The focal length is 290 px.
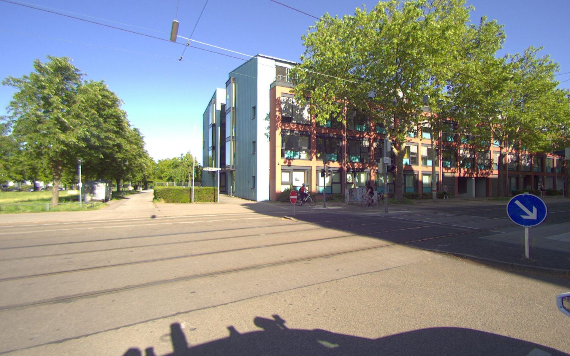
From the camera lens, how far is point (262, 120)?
27.4 m

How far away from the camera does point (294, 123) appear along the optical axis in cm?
2743

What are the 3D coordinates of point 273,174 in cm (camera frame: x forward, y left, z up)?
(2658, 127, 49)

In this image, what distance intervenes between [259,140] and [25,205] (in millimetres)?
17049

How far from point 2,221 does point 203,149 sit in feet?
119

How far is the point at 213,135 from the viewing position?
137ft

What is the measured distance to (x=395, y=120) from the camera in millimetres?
33503

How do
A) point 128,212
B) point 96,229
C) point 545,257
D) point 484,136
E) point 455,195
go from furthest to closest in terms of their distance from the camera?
point 455,195 → point 484,136 → point 128,212 → point 96,229 → point 545,257

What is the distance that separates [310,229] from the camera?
917 cm

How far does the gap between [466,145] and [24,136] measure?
45.3 m

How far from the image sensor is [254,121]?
1083 inches

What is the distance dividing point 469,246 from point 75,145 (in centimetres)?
2184

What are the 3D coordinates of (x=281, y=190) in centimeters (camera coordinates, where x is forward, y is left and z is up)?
(2556, 46, -89)

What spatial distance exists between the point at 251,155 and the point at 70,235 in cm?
2030

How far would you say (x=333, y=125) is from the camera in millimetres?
29713

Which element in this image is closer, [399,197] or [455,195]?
[399,197]

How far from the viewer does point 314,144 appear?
2847 centimetres

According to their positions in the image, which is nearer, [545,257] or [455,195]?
[545,257]

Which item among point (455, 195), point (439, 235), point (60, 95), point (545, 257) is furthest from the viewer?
point (455, 195)

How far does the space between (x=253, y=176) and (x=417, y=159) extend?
20.2m

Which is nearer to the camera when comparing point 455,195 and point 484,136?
point 484,136

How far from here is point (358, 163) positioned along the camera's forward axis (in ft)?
101

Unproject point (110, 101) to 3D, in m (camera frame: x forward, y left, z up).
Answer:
(19.50, 11.77, 5.06)
